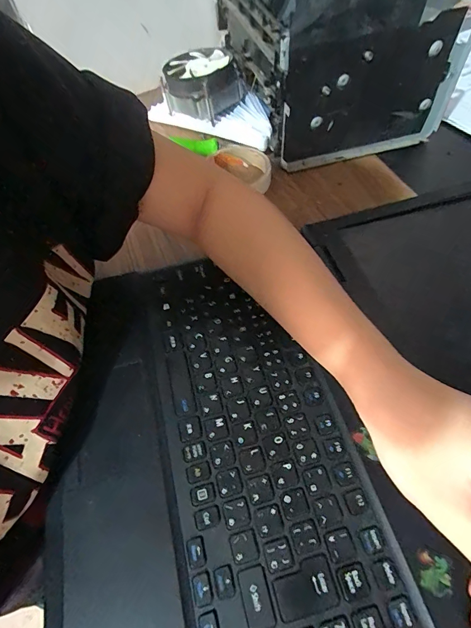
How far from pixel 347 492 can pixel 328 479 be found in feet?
0.047

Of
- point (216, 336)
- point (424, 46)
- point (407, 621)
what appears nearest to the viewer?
point (407, 621)

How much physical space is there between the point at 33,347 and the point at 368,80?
0.425 meters

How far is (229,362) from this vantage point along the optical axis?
11.84 inches

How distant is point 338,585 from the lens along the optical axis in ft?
0.711

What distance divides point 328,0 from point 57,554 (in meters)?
0.484

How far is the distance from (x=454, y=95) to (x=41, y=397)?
656 mm

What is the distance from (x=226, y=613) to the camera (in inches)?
8.39

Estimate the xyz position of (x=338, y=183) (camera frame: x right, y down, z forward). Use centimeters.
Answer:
(12.8, -16.3, 45.9)

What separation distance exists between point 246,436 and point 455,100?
0.578 m

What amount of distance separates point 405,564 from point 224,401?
0.152 metres

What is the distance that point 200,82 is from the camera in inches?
18.39

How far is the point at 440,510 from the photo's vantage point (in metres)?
0.157

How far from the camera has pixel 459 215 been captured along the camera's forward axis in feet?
1.214

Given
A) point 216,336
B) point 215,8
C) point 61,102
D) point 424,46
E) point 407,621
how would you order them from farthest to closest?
point 215,8 > point 424,46 > point 216,336 > point 61,102 > point 407,621

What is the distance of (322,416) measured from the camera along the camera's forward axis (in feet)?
0.896

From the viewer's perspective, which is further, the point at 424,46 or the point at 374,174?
the point at 374,174

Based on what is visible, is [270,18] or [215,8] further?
[215,8]

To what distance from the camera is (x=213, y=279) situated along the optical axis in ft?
1.149

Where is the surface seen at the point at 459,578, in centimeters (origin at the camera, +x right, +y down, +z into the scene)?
(13.0, 15.4, 21.4)

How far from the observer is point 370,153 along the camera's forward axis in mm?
482

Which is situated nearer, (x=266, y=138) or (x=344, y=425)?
(x=344, y=425)

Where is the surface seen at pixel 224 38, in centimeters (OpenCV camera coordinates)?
(-1.8, -42.9, 57.3)
